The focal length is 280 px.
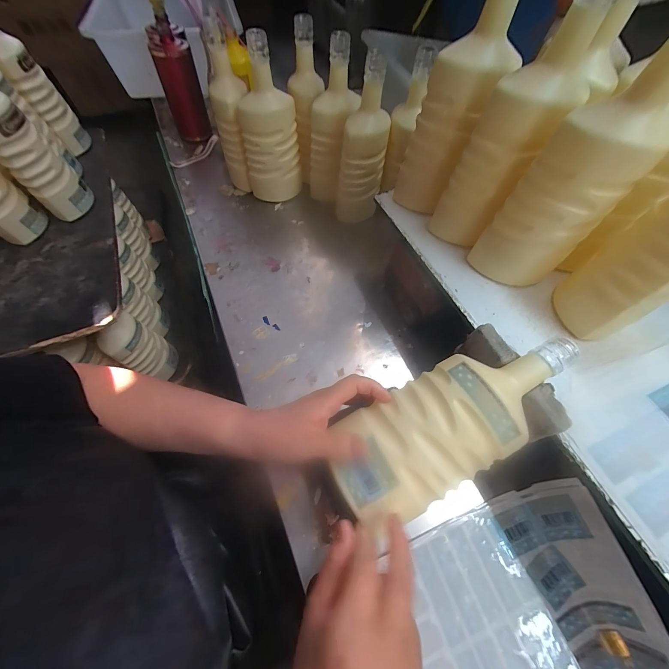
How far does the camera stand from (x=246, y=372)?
414mm

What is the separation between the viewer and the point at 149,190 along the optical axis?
3.936 feet

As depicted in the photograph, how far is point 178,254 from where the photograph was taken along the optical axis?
57.99 inches

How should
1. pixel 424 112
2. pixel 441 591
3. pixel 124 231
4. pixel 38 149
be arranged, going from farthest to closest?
1. pixel 124 231
2. pixel 38 149
3. pixel 424 112
4. pixel 441 591

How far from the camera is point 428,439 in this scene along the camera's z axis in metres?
0.25

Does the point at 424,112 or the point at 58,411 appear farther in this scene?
the point at 424,112

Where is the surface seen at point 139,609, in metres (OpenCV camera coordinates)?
(-0.127, 0.179, 0.183)

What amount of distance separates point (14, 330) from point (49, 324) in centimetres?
4.5

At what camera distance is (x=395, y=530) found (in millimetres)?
227

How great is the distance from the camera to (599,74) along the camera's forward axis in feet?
0.99

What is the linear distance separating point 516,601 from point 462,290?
13.97 inches

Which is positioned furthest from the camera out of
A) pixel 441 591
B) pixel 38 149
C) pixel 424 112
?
pixel 38 149

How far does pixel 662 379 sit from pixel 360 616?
1.308ft

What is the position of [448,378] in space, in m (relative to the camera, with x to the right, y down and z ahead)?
(0.110, 0.042, 0.271)

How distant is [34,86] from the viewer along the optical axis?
0.48m

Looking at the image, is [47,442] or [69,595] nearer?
[69,595]

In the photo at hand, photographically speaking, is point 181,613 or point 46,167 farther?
point 46,167

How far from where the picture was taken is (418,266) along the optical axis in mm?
399

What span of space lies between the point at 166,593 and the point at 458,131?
1.743 feet

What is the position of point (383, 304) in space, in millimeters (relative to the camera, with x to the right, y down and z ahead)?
(88, -54, 503)

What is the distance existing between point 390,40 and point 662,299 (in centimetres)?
69.0

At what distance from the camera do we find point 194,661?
183 millimetres

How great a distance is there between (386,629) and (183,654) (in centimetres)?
13.2
